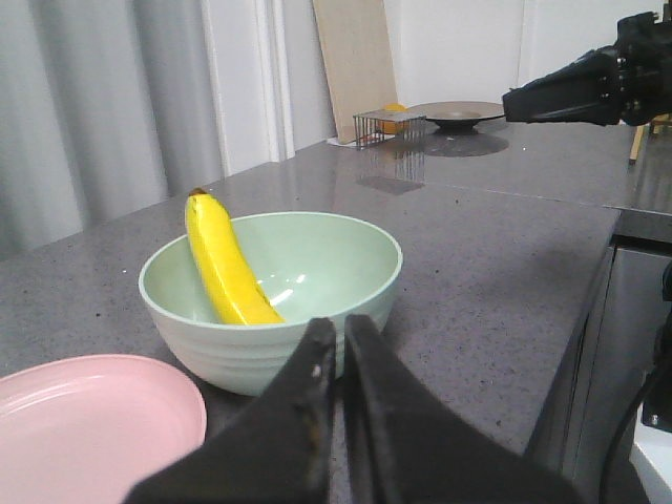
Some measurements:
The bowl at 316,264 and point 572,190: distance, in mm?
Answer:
507 mm
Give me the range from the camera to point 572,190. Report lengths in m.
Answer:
0.806 m
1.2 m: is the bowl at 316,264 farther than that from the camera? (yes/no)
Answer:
no
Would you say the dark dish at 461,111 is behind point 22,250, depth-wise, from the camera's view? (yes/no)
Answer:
yes
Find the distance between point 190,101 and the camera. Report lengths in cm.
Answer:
84.9 cm
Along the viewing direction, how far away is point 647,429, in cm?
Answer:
46.1 cm
